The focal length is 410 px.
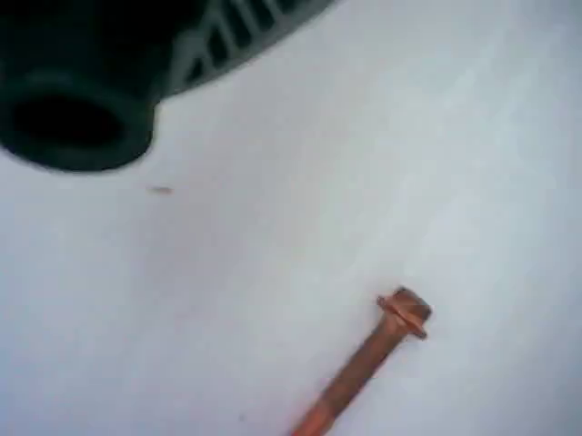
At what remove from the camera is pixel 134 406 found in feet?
0.867

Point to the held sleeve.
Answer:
(78,118)

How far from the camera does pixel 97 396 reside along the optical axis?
26.8 cm

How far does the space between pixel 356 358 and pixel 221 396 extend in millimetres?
89

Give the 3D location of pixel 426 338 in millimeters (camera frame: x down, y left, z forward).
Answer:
(81, -90, 265)

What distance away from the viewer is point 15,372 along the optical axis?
27.6cm

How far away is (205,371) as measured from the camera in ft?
0.879

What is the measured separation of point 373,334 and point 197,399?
4.68 inches

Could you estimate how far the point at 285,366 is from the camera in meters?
0.265

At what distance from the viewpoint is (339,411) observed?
0.253 m

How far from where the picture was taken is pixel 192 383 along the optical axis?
0.266 m

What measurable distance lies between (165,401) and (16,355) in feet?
0.356

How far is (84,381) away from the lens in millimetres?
271

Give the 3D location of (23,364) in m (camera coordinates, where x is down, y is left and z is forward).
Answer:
(0.103, 0.176, 0.277)

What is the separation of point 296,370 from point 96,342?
0.136 metres
